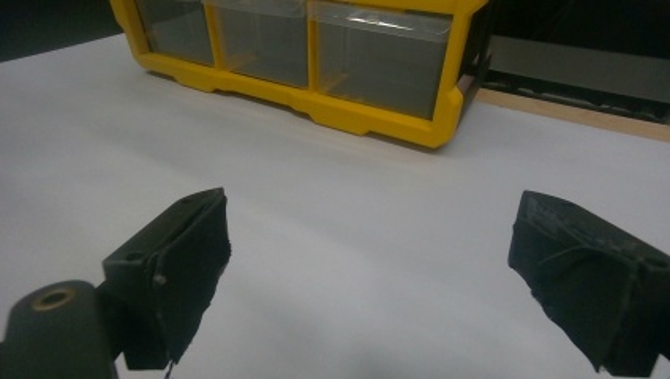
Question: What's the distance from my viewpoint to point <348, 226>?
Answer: Point <348, 226> sits about 22.3 centimeters away.

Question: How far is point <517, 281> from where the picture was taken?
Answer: Close to 19.1 centimeters.

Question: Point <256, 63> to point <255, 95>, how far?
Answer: Looks like 3.1 centimeters.

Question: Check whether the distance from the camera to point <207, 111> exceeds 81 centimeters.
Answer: No.

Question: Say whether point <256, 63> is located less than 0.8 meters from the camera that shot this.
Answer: Yes.

